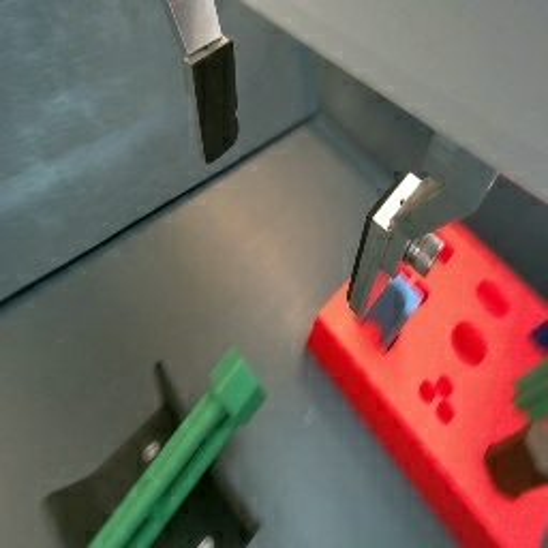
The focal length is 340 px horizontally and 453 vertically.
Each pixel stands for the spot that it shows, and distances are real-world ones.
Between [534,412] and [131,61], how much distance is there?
0.515m

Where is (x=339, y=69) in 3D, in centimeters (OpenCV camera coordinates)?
(11.6, -24.9, 53.9)

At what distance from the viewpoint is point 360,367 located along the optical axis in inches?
12.54

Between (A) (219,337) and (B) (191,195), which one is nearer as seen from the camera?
(A) (219,337)

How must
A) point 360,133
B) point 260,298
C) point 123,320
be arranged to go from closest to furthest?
point 123,320, point 260,298, point 360,133

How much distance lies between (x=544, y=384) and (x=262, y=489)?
264 mm

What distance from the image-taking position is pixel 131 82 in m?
0.401

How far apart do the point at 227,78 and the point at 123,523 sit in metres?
0.218

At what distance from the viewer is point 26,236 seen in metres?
0.345

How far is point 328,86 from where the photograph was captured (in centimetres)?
55.8

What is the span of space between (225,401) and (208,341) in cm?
13.3

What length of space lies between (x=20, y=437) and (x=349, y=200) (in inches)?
17.38

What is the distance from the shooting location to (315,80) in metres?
0.572

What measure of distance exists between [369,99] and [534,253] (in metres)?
0.278

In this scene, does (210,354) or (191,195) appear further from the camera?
(191,195)

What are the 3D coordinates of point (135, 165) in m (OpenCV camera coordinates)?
(-0.161, -0.099, 0.406)

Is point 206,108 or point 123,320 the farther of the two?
point 123,320

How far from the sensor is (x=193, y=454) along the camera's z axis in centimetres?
24.5

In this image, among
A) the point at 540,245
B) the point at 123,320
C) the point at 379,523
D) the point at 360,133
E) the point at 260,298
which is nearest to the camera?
the point at 379,523

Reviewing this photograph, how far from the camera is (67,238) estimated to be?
36.6cm

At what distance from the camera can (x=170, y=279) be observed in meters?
0.386

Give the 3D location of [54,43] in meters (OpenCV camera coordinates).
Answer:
(-0.230, -0.186, 0.357)

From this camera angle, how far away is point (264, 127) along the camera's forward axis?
20.26 inches
